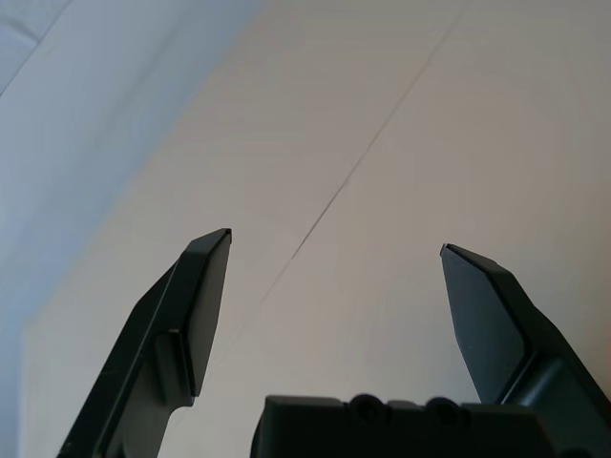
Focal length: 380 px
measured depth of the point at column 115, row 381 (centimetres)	7
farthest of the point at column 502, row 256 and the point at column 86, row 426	point at column 502, row 256
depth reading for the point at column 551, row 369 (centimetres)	8
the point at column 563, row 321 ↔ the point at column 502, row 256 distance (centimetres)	5
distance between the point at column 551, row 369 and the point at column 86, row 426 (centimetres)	9
